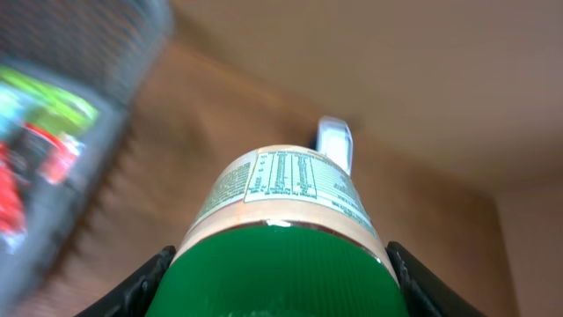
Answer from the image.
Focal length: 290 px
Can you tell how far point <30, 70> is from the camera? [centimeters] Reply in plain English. The camera sees point <30, 70> at a depth of 46.9 centimeters.
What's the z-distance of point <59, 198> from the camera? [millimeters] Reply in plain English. The camera is separated from point <59, 198> by 425 millimeters.
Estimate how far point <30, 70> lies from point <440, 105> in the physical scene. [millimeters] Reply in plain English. Measured point to point, point <440, 105> and point <30, 70> are 808 millimeters apart.
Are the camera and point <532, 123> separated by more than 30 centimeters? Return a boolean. true
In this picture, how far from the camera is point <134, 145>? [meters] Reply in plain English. Point <134, 145> lies at roughly 0.538 meters from the camera.
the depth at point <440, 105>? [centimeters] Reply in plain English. Relative to the camera, point <440, 105> sits at a depth of 65.9 centimeters.
